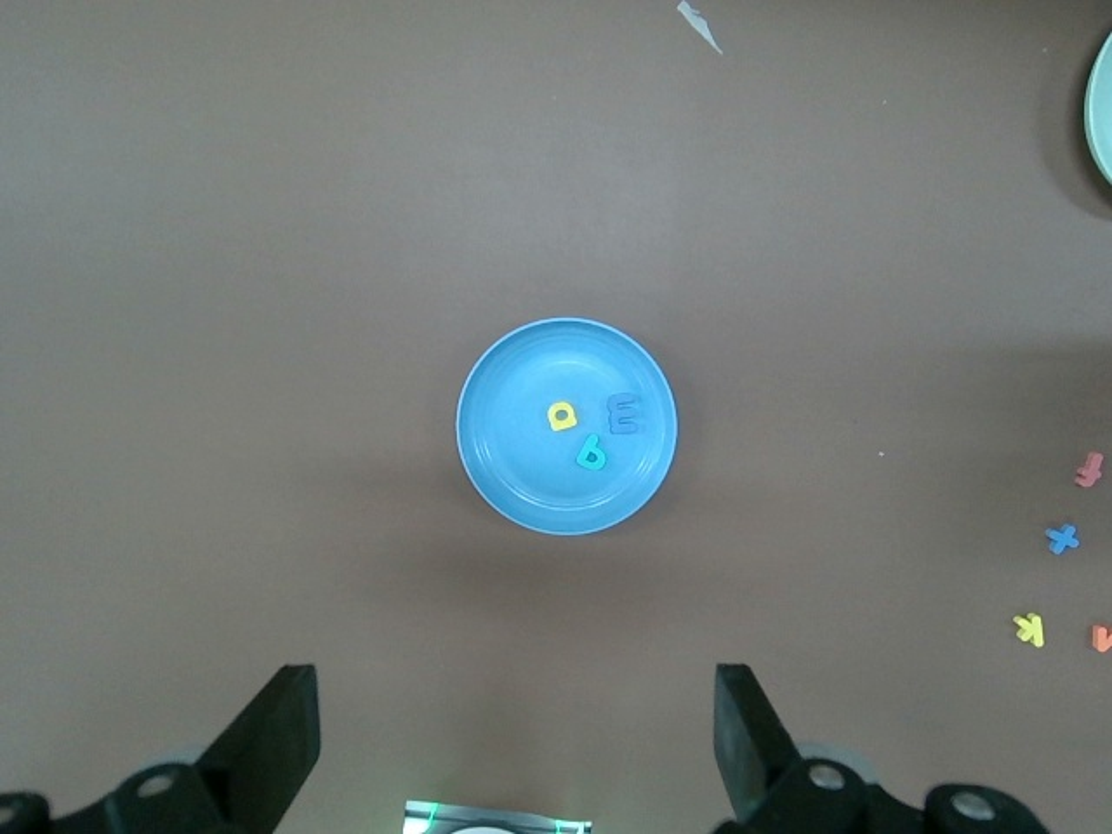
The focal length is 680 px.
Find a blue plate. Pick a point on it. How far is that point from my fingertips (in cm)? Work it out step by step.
Where the fingertips would meet: pixel (519, 679), depth ≈ 16.4 cm
Blue plate: pixel (565, 417), depth ≈ 61.7 cm
Forward = object depth - fingertip depth = 61.7 - 16.4 = 45.3 cm
Right of the fingertips ≈ 1.4 cm
Down from the fingertips ≈ -6.9 cm
Straight-line distance = sqrt(forward^2 + right^2 + down^2) = sqrt(45.3^2 + 1.4^2 + (-6.9)^2) = 45.8 cm
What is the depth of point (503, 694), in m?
0.675
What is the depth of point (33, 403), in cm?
63.1
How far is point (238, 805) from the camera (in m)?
0.114
